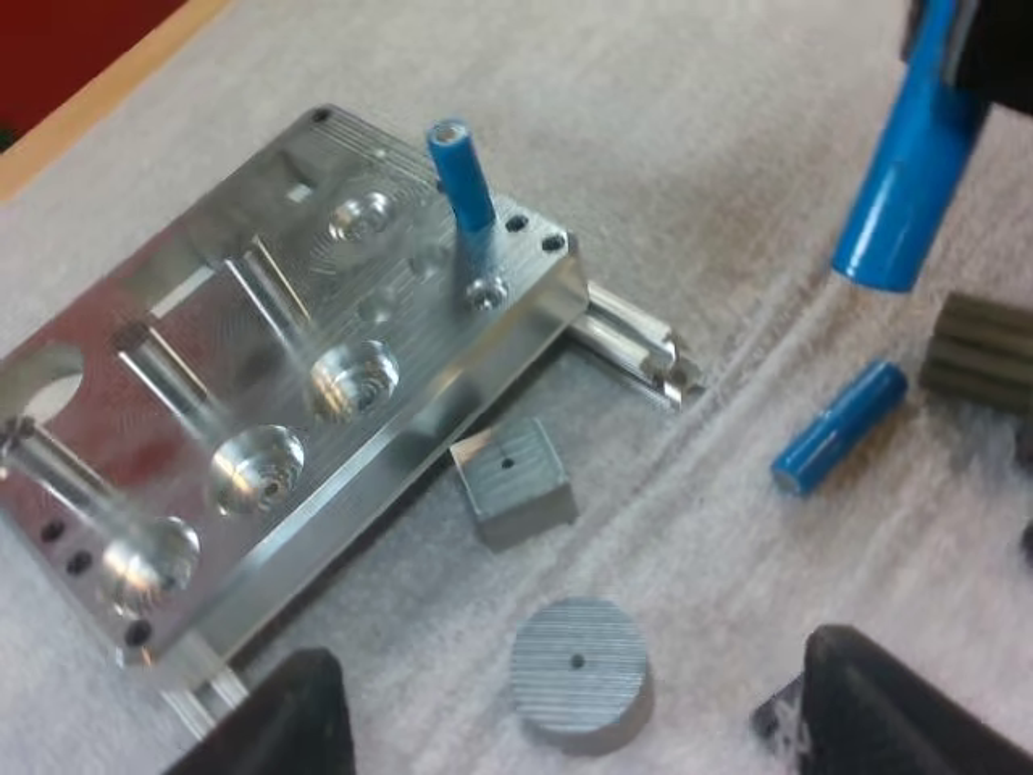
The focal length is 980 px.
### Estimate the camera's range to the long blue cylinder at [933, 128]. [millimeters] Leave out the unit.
186

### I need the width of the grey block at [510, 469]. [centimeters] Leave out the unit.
3.9

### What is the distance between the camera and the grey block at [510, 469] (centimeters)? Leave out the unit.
39.7

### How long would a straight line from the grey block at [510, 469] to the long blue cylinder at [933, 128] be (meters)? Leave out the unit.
0.240

